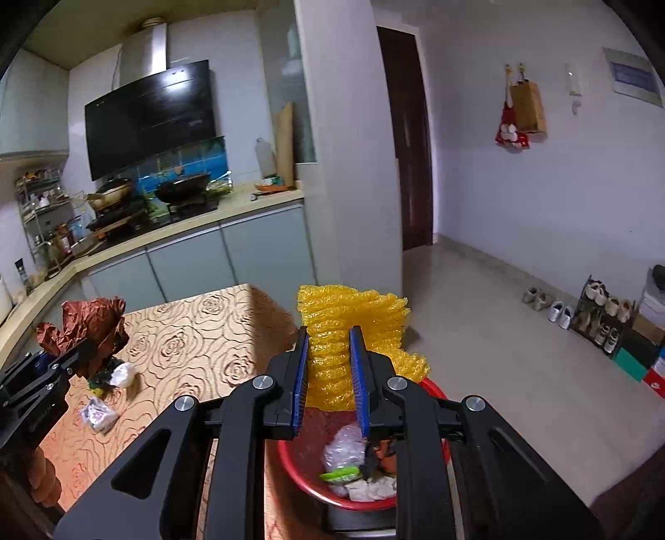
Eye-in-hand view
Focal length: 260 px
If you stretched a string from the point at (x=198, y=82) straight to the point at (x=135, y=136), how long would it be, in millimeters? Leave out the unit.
469
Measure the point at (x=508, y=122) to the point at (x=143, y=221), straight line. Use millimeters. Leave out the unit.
2318
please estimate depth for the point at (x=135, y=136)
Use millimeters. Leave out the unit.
972
